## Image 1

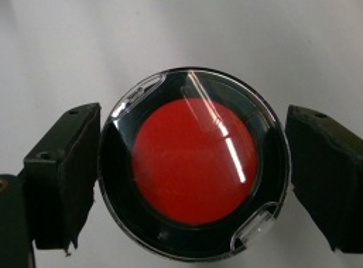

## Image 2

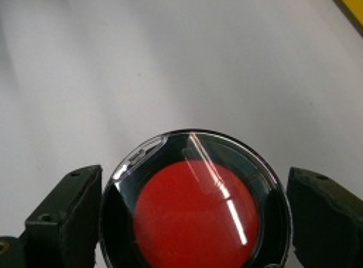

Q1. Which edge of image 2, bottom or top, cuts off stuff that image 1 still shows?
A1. Bottom

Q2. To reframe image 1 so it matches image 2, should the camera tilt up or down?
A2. Up

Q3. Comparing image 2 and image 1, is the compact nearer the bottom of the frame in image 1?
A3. No

